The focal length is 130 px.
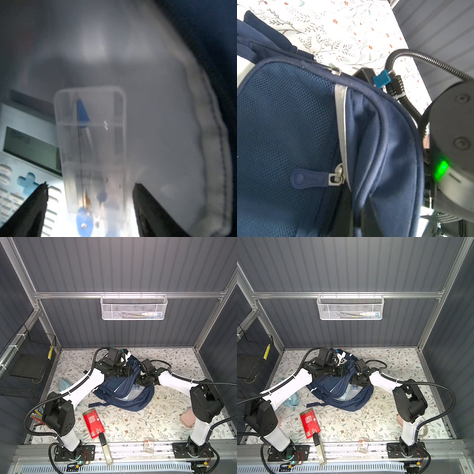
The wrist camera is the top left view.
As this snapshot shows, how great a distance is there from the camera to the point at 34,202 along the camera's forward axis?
0.218 ft

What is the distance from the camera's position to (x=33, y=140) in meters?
0.114

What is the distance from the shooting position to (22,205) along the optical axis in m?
0.062

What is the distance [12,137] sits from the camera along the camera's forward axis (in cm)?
11.5

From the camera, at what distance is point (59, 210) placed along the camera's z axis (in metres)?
0.123

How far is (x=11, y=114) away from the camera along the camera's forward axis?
4.41 inches

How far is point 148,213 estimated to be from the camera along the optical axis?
80mm

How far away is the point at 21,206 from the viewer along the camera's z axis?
0.200 feet

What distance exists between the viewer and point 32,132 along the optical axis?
114 millimetres
